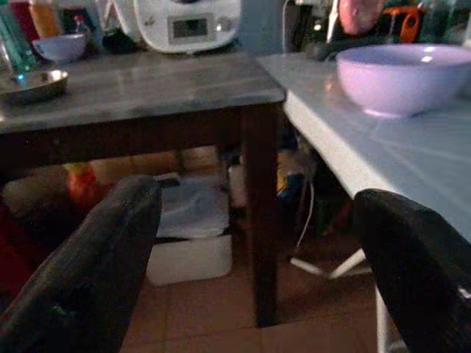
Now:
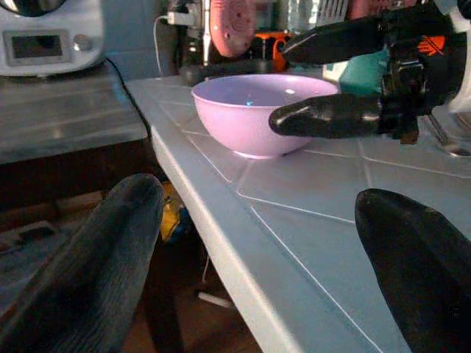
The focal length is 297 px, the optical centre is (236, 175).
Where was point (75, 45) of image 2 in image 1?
[218, 26]
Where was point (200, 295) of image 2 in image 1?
[292, 260]
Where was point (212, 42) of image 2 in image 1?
[338, 19]
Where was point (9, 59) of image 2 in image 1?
[170, 40]
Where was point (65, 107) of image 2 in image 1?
[214, 75]
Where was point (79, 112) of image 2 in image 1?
[227, 80]
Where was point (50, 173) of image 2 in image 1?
[207, 124]
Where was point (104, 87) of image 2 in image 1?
[241, 61]
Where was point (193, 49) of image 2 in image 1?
[317, 27]
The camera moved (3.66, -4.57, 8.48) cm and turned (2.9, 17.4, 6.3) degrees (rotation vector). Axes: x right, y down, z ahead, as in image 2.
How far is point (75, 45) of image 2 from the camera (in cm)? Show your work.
In image 1: (218, 26)
Lens distortion: small
With the camera's turn undone = (218, 26) rotated by (-2.9, -17.4, -6.3) degrees = (108, 42)
Parallax in x = 108 - 75 = 33 px
Pixels from centre = 108 - 236 = -128 px
Depth = (focal length · move right - pixels from centre · move ahead) / parallax = (297 · 3.66 - (-128) · 8.48) / 33 = (1087.02 - (-1085.44)) / 33 = 2172.46 / 33 = 65.8 cm
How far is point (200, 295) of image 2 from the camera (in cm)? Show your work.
In image 1: (292, 260)
Lens distortion: small
With the camera's turn undone = (292, 260) rotated by (-2.9, -17.4, -6.3) degrees = (211, 273)
Parallax in y = 273 - 295 = -22 px
Pixels from centre = 273 - 175 = 98 px
Depth = (focal length · move down - pixels from centre · move ahead) / parallax = (297 · (-4.57) - 98 · 8.48) / (-22) = (-1357.29 - 831.04) / (-22) = -2188.33 / (-22) = 99.5 cm
